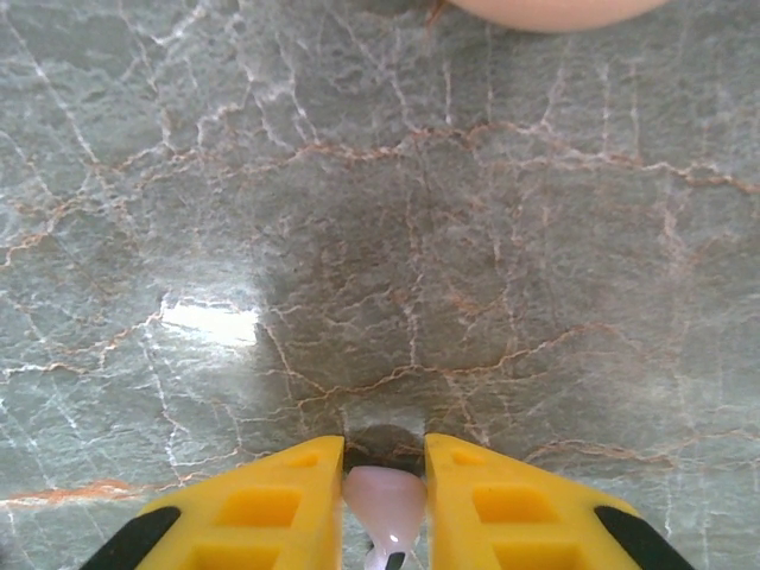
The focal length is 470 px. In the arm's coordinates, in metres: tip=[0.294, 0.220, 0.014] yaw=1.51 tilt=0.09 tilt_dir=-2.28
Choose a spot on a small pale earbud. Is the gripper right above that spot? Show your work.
Small pale earbud: at (384, 501)
Going straight down, the gripper lands at: (386, 455)
Error right in the image ≈ 0.000 m
Error up in the image ≈ -0.004 m
Image right, in the arm's axes = (cos(yaw), sin(yaw)) = (cos(1.51), sin(1.51)) = (0.061, 0.998)
Image up, in the arm's axes = (-sin(yaw), cos(yaw)) = (-0.998, 0.061)
Move = error right * image right + error up * image up = 0.000 * (0.061, 0.998) + (-0.004) * (-0.998, 0.061) = (0.004, 0.000) m
Target = tip + move = (0.294, 0.220) + (0.004, 0.000) = (0.298, 0.220) m
Distance to move = sqrt(0.004^2 + 0.000^2) = 0.004 m
Lined up (within 0.02 m)? 0.004 < 0.02, so yes
